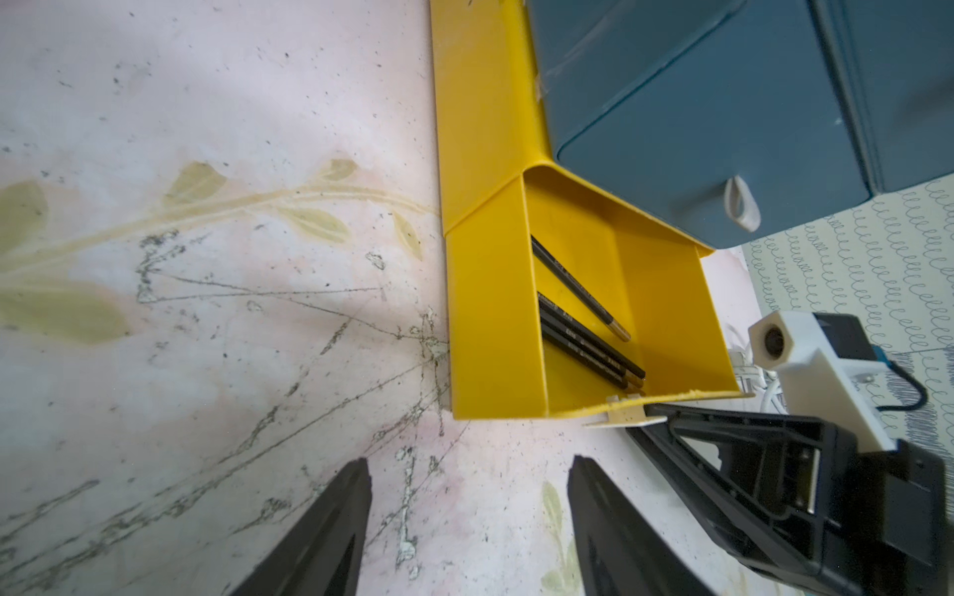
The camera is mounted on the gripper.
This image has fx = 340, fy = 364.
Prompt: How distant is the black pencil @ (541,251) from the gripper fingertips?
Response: ~15.6 cm

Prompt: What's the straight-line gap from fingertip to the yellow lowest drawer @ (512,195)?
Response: ~9.9 cm

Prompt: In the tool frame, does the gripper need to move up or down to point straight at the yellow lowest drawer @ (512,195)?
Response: up

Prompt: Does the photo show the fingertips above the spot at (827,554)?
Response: yes

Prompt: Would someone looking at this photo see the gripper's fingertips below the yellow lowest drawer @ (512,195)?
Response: yes

